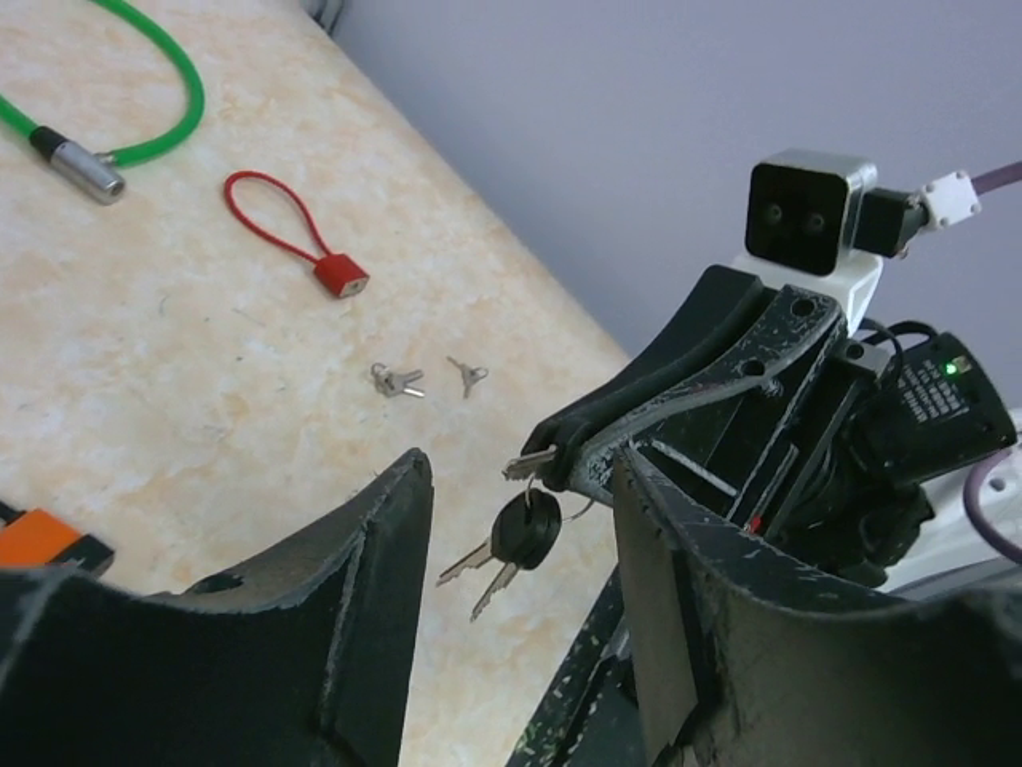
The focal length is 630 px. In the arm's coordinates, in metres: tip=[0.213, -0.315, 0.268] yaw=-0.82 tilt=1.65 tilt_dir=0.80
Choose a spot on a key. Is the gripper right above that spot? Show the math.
Key: pixel (527, 532)
Spot straight below the gripper: (239, 733)
Gap right in the image ≈ 0.025 m
Gap up in the image ≈ 0.007 m
Image right, in the arm's axes = (cos(yaw), sin(yaw)) = (cos(-0.82), sin(-0.82)) = (0.682, -0.731)
Image up, in the arm's axes = (-sin(yaw), cos(yaw)) = (0.731, 0.682)
Move = gap right × image right + gap up × image up = 0.025 × (0.682, -0.731) + 0.007 × (0.731, 0.682) = (0.022, -0.014) m
New position = tip + move = (0.213, -0.315) + (0.022, -0.014) = (0.235, -0.329) m
Distance to move = √(0.022² + (-0.014)²) = 0.026 m
Lined up (within 0.02 m)? 0.026 ≥ 0.02, so no
